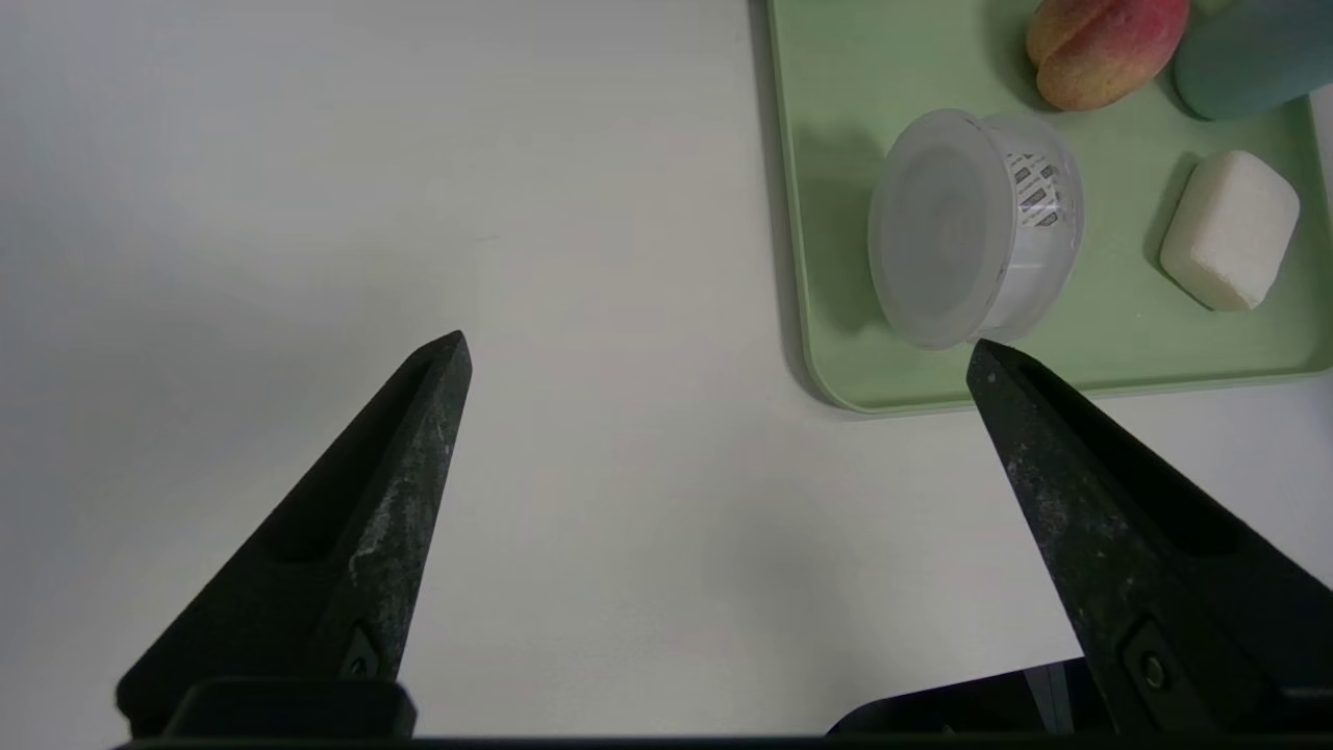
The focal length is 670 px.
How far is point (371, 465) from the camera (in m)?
0.090
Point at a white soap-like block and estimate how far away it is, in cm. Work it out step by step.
Position in the image: (1229, 235)
Opposite edges: (1202, 301), (1260, 160)
Span in the image = √((1260 - 1202)² + (301 - 160)²) = 152 px
Real span ≈ 9.2 cm
Distance = focal length × real span / span in the image = 670 × 9.2 / 152 = 40.6 cm
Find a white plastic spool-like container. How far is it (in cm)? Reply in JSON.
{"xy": [979, 215], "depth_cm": 27.2}
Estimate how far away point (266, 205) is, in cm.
28.4
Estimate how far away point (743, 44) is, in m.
0.352
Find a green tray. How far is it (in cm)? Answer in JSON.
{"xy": [881, 60], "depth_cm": 37.1}
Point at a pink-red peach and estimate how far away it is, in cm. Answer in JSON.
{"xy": [1104, 43], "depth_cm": 34.0}
